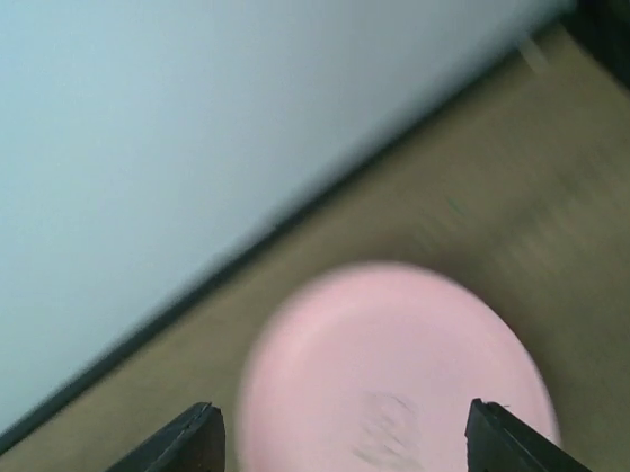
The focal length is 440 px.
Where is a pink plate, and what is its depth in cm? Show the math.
Location: (366, 372)
Endpoints: (240, 402), (549, 402)
Size in pixels = 549 − 240 = 309 px
Actual size ≈ 20.1 cm
Distance from the camera = focal length × actual size / size in pixels = 440 × 20.1 / 309 = 28.6 cm
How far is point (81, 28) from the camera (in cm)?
20.9
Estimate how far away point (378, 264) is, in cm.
32.2
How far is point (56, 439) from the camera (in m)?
0.448
